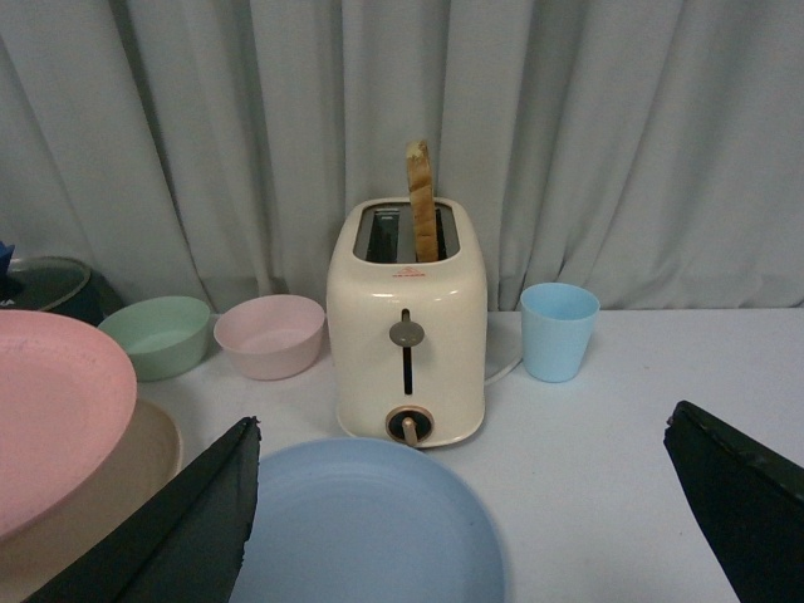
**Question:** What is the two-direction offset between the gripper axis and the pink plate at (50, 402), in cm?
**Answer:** 26.7 cm to the left, then 17.2 cm down

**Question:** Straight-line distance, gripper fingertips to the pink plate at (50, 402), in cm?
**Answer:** 37.7 cm

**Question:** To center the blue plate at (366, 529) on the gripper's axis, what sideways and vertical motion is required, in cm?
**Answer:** 3.5 cm to the left, then 25.2 cm down

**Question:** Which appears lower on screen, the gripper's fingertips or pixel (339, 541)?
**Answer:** Pixel (339, 541)

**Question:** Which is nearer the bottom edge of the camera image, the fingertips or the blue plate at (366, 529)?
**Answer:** The blue plate at (366, 529)

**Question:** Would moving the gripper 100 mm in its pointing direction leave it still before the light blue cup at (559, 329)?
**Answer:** Yes

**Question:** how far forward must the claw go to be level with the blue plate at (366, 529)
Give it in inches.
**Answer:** 6.2 in

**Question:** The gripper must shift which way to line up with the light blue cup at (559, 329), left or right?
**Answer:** Right

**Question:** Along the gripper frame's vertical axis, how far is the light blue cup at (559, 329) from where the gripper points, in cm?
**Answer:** 18.2 cm down

